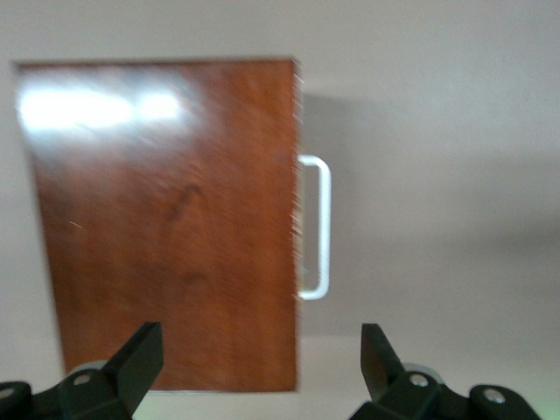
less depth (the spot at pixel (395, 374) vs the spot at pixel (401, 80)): The spot at pixel (395, 374)
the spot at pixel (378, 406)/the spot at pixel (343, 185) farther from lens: The spot at pixel (343, 185)
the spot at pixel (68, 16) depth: 491 mm
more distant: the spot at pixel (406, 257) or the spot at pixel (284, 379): The spot at pixel (406, 257)
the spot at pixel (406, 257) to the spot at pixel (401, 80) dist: 277 mm
